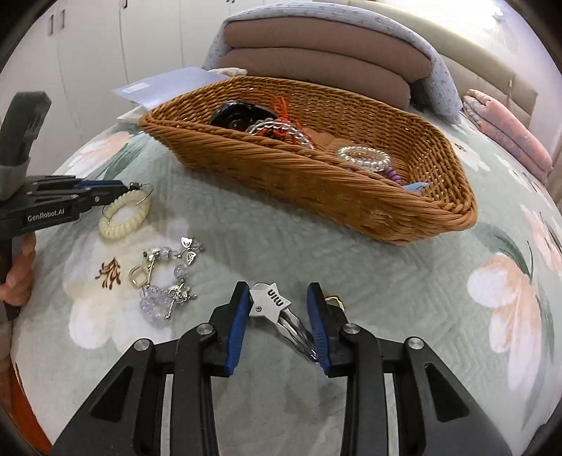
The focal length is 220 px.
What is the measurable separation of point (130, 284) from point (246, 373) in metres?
0.097

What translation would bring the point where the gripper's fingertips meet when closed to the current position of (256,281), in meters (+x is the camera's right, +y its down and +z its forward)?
(-0.015, -0.007, 0.000)

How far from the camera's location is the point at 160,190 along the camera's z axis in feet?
0.594

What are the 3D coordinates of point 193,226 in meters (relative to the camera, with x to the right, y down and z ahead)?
(-0.066, -0.006, 0.154)

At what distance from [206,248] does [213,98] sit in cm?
19.8

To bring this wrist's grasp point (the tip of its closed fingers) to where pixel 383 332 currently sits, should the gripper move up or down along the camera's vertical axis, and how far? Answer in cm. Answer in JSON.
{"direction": "down", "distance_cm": 2.3}

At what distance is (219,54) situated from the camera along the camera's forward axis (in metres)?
0.528

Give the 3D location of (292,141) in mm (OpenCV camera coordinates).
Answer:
(10, -76, 166)

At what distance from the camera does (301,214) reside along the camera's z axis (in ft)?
0.539

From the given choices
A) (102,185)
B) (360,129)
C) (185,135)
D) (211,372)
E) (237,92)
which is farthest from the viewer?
(237,92)

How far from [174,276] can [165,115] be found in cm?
16.5

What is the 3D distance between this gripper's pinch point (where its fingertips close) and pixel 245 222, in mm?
59

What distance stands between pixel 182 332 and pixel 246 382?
0.046 metres

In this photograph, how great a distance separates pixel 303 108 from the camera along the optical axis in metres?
0.240

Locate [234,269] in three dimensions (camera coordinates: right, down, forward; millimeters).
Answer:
(-29, 23, 134)

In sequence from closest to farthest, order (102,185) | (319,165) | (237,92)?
(319,165), (102,185), (237,92)

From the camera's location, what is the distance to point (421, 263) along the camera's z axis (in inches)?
5.50

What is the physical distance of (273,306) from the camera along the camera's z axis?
11.2 cm

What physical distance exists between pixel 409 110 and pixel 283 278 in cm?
61.7

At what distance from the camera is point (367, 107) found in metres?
0.209

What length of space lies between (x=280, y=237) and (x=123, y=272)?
4.72 inches

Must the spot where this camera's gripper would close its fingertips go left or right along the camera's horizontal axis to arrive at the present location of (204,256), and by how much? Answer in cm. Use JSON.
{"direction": "left", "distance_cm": 5.2}

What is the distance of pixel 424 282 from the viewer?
129mm

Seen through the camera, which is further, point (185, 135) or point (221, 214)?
point (221, 214)

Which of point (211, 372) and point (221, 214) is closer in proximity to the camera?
point (211, 372)

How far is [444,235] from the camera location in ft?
0.521

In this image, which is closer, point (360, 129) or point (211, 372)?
point (211, 372)
